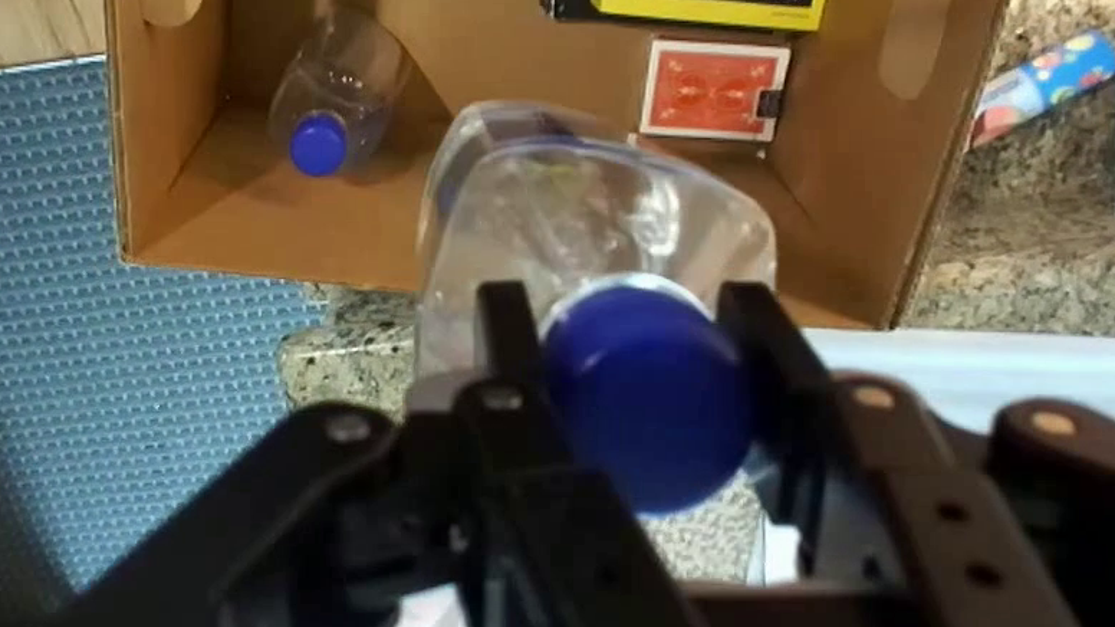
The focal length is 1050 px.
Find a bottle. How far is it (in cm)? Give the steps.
Location: (349, 71)
Edges: (285, 71), (389, 119)
Size in the image = √((389 - 285)² + (119 - 71)²) = 115 px
Physical size ≈ 6.6 cm
Distance = focal length × physical size / size in the image = 1050 × 6.6 / 115 = 60.3 cm
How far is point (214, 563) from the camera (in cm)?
9.7
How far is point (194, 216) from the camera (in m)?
0.564
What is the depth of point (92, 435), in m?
1.917
